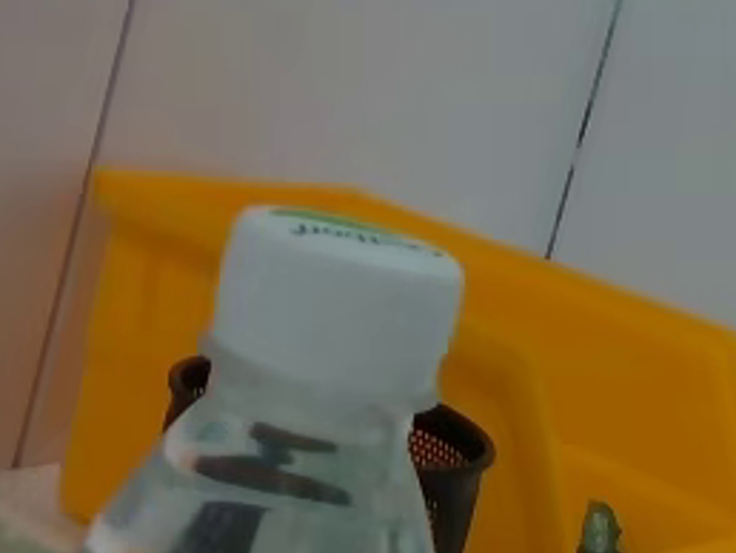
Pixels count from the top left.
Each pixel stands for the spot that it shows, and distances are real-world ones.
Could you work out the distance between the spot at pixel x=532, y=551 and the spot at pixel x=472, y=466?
8.6 cm
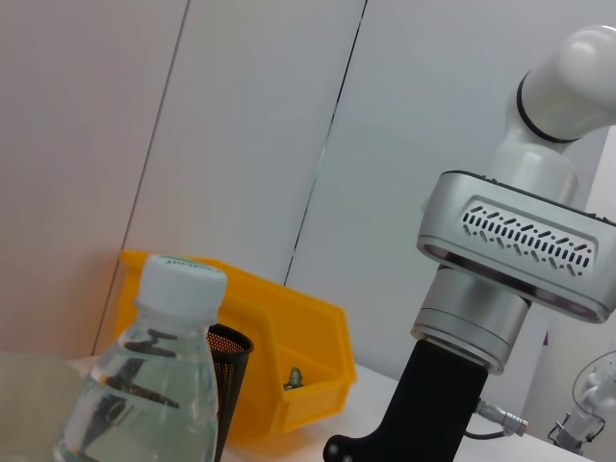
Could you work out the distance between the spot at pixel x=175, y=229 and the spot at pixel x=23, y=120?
24.2 cm
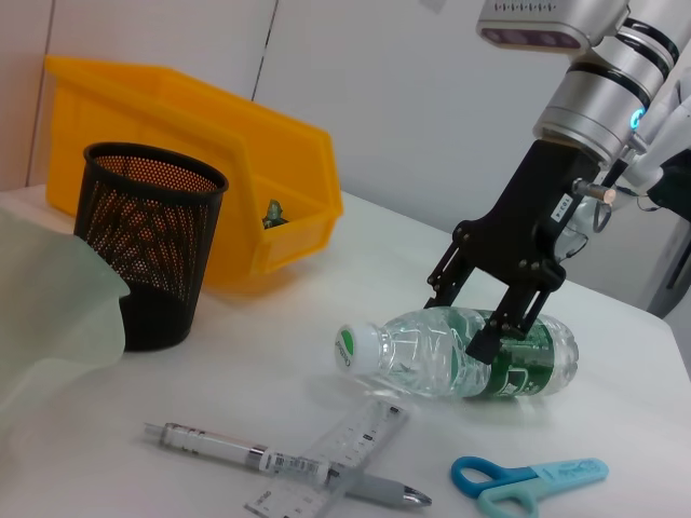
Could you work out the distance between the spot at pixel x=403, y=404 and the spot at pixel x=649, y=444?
19.7 cm
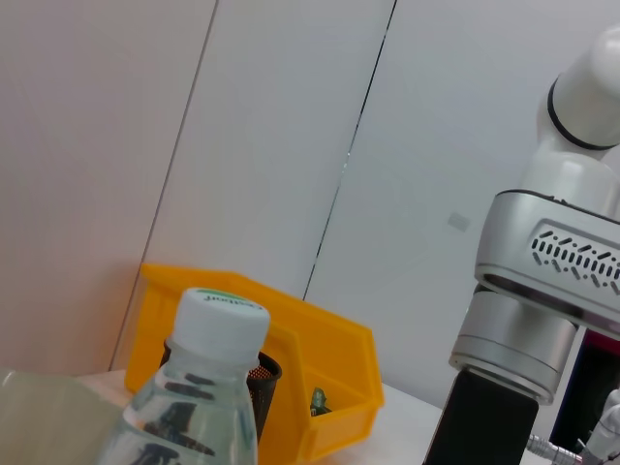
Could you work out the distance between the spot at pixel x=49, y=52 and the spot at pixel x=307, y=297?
61.4 cm
